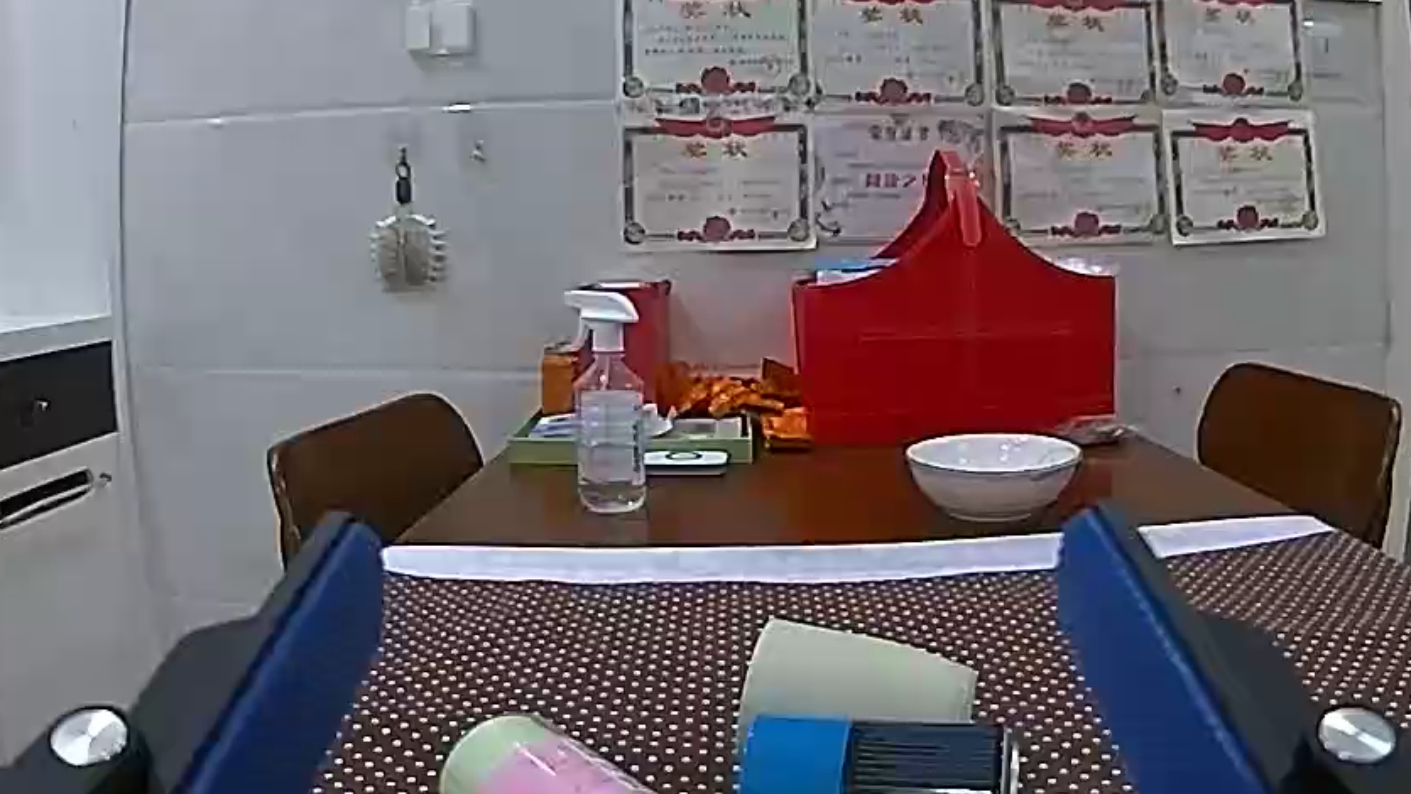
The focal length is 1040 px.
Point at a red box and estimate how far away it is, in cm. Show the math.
Location: (974, 335)
Edge pixels: (792, 310), (1112, 279)
Apparent span = √((1112 − 792)² + (310 − 279)²) = 321 px
Actual span ≈ 41.2 cm
Depth = focal length × actual span ÷ apparent span = 1040 × 41.2 ÷ 321 = 133.5 cm
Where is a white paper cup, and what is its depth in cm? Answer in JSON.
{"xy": [813, 671], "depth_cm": 44.8}
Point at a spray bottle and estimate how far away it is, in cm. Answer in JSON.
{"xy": [607, 397], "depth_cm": 100.0}
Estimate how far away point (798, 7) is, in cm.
146.7
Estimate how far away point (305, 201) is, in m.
1.483
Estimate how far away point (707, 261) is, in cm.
147.1
